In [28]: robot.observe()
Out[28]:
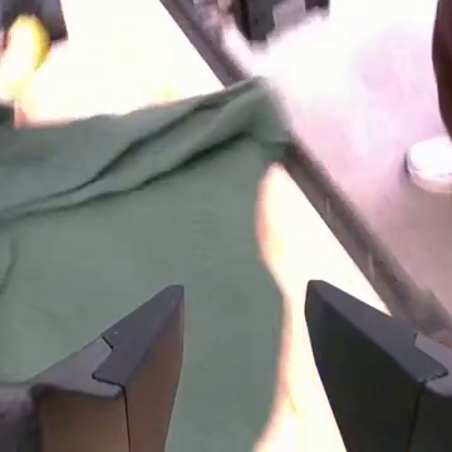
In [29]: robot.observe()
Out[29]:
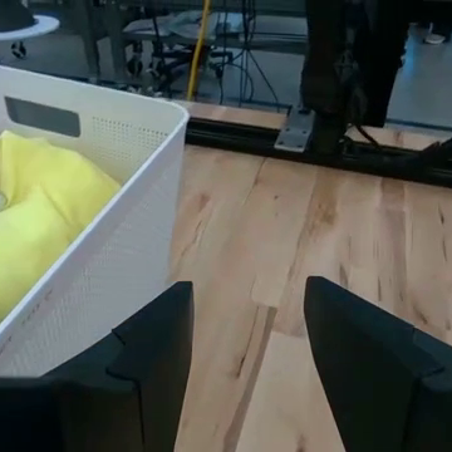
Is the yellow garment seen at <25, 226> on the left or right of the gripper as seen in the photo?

Left

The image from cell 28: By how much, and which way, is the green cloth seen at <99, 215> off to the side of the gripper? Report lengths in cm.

8.7 cm left

